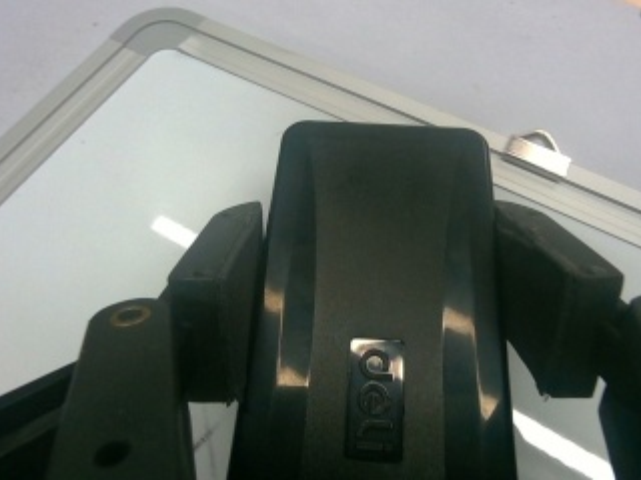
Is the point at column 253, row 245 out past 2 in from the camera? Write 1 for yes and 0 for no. 1
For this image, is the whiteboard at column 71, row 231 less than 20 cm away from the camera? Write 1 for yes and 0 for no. 1
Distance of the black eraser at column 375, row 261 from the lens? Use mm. 86 mm
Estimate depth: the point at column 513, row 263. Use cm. 8.4 cm
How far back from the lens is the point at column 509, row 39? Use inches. 6.7 in
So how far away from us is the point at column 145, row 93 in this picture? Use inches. 5.9 in
